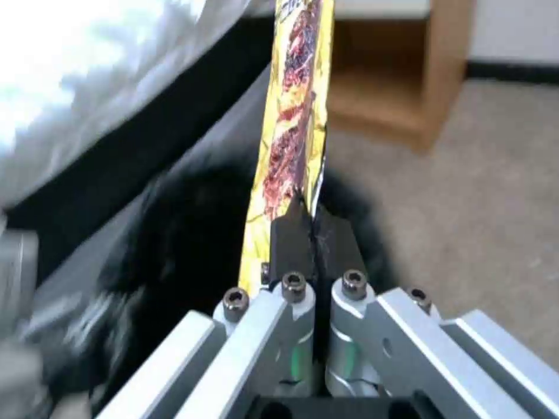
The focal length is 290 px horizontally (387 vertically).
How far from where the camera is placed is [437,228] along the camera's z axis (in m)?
0.63

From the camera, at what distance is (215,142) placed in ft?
2.37

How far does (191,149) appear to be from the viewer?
71.1 cm

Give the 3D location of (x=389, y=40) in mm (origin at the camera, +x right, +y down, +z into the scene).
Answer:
(355, -409, 926)

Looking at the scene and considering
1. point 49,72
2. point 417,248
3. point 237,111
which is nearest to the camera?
point 49,72

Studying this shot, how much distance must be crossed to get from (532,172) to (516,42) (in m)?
0.33

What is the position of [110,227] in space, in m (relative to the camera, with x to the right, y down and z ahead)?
(-0.365, 0.029, 0.619)

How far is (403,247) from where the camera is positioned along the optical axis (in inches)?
24.51

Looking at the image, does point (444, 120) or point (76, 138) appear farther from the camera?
point (444, 120)

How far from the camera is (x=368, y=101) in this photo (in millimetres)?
842

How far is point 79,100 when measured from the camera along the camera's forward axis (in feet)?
1.65

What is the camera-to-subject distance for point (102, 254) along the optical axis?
23.78 inches

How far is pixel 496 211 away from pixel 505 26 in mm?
443

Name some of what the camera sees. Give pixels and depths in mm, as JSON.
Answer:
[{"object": "bedding", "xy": [84, 75], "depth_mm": 499}]

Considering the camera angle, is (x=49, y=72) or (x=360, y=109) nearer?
(x=49, y=72)

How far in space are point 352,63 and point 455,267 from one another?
0.64 metres

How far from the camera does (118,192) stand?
2.061ft

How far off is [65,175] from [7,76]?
0.15 meters
